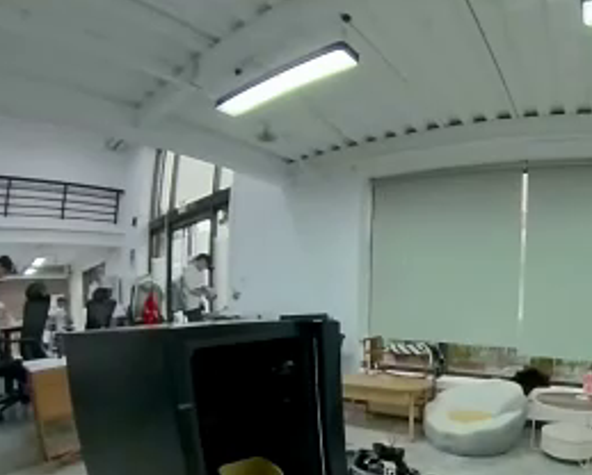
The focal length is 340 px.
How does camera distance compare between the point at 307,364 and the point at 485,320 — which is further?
the point at 485,320

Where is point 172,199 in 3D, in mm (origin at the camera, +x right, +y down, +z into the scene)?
(-2089, -684, 6608)

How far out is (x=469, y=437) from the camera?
1.920 meters

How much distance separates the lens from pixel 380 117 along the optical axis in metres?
3.534

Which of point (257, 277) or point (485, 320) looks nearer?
point (485, 320)

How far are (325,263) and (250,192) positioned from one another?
66.04 inches

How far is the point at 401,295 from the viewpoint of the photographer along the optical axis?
11.926 feet

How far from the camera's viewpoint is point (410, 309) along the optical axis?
11.581 feet

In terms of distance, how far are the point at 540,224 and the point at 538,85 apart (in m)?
1.258

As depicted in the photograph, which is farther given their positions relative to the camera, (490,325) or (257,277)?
(257,277)

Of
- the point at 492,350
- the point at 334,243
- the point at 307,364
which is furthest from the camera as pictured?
the point at 334,243

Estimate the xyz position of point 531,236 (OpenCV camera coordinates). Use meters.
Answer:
(2.123, -0.154, 2.838)

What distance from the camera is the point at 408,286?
3605 millimetres

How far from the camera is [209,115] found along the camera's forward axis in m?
3.780

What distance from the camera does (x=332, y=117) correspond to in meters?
3.669

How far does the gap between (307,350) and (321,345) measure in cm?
3.3

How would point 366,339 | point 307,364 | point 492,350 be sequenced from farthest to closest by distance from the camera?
point 366,339, point 492,350, point 307,364

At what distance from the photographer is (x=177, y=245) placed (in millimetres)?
6326

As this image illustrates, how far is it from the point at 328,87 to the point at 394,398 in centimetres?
272.1

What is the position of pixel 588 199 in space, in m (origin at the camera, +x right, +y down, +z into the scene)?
(2.532, -0.575, 2.545)

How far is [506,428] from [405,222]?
2.462 metres

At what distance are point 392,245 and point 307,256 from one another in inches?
42.04

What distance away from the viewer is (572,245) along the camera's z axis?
8.358ft
